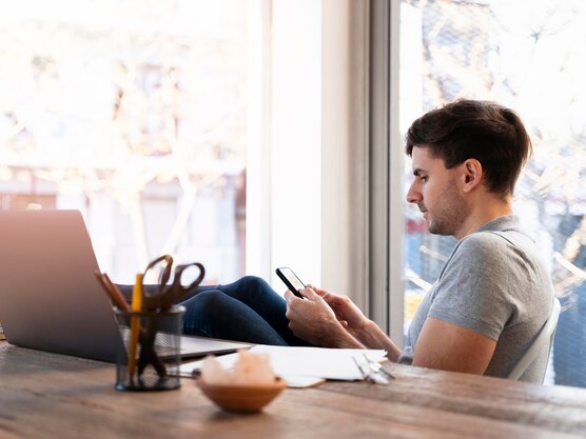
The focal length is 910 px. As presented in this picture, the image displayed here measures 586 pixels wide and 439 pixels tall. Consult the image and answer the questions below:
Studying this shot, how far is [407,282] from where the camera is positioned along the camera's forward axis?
3.91m

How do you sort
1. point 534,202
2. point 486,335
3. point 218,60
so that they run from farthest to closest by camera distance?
point 218,60 > point 534,202 > point 486,335

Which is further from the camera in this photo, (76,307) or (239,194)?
(239,194)

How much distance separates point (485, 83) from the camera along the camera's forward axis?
3.67 metres

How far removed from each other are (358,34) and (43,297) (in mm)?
2627

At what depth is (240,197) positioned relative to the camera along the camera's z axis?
167 inches

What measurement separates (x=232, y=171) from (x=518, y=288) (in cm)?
250

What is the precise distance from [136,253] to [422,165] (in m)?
2.05

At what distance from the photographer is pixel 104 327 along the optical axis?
4.86 feet

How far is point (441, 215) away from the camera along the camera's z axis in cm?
221

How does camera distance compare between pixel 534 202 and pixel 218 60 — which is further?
pixel 218 60

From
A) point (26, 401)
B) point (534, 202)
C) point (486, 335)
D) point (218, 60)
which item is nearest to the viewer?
point (26, 401)

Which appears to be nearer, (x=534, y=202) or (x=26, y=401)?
(x=26, y=401)

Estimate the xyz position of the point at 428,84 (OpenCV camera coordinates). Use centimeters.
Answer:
(57, -57, 386)

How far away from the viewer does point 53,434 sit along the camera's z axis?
99cm

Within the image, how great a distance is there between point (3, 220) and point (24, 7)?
227 centimetres

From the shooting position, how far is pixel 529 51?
3527 millimetres

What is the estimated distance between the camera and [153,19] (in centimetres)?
402

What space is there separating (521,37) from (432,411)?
2.71 m

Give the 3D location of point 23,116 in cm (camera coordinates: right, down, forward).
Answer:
(-108, -41, 364)

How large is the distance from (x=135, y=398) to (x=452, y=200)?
118cm

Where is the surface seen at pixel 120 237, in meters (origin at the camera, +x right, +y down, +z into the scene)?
(-0.75, 0.08, 3.94)

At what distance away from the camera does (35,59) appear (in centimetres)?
368
